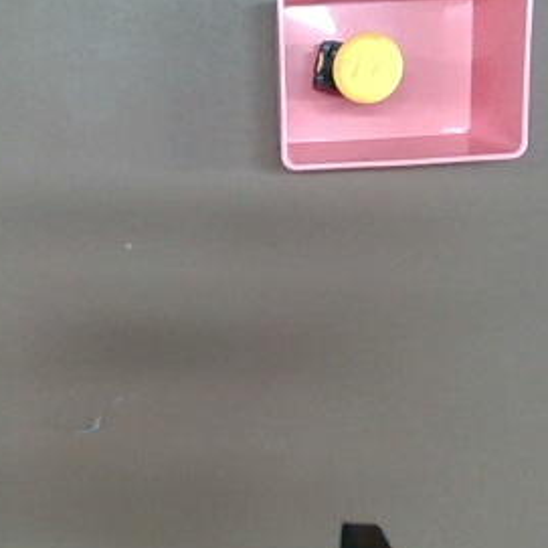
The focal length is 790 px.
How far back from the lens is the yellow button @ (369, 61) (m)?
0.432 m, roughly.

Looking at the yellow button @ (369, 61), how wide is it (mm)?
About 38 mm, judging by the image.

